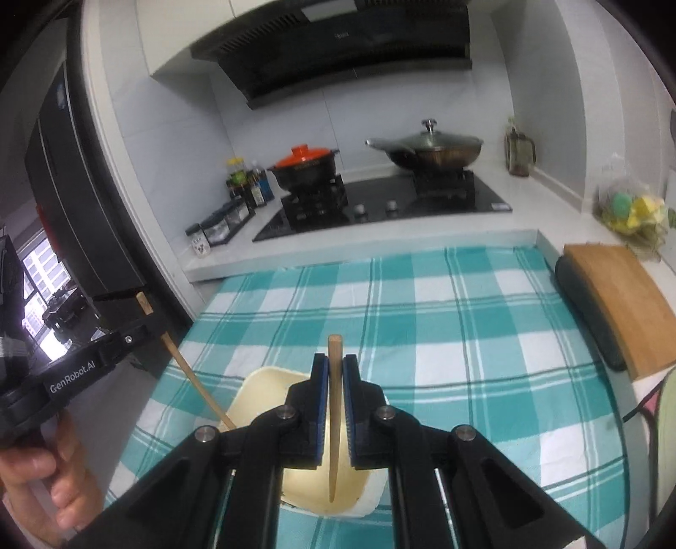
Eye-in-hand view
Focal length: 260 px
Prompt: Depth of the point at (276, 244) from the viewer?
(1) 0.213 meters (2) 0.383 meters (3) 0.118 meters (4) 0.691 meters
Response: 4

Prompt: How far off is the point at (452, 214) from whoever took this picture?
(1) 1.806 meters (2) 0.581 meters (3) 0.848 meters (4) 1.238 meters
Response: 2

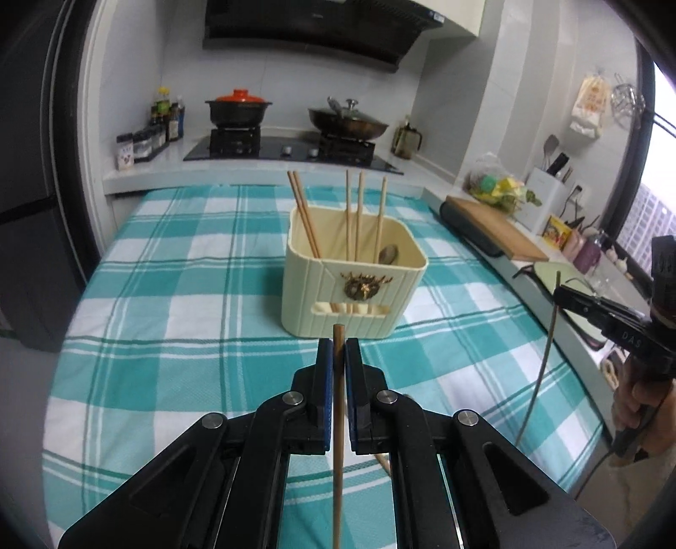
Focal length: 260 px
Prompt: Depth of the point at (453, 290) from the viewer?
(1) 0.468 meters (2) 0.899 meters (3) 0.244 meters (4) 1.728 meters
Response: 1

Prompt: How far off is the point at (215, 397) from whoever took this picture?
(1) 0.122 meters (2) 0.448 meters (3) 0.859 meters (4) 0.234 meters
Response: 4

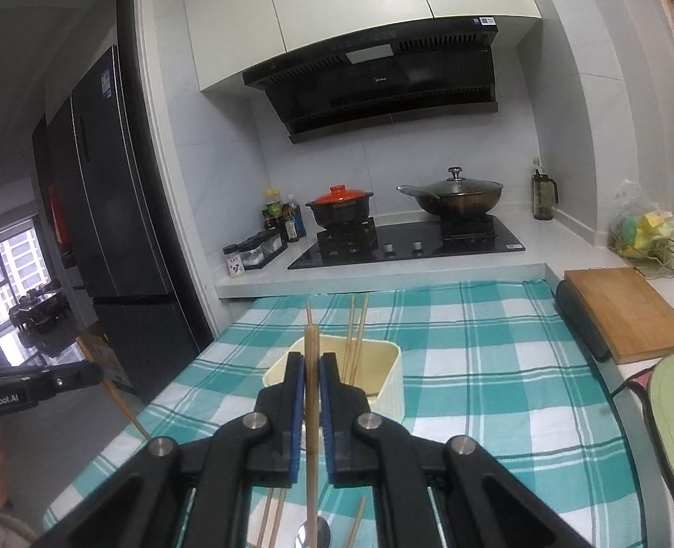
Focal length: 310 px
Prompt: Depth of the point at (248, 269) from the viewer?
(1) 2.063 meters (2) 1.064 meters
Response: 2

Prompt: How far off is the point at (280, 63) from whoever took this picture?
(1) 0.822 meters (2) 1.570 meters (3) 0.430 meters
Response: 1

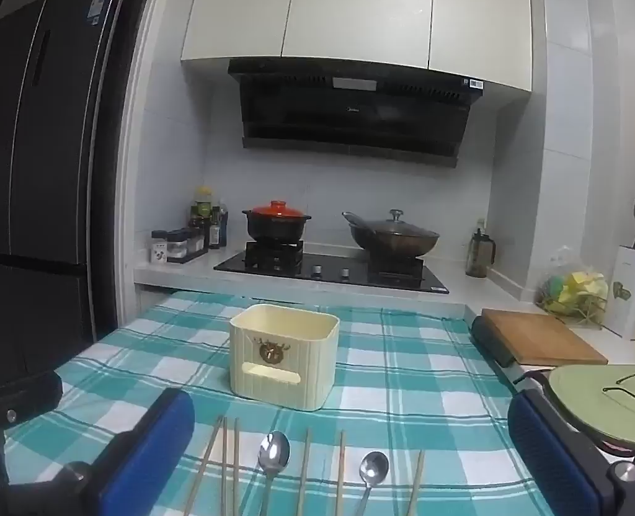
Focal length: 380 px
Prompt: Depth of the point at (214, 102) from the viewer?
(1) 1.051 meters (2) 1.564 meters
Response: 2

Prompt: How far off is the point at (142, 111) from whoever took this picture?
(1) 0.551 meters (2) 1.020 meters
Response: 2

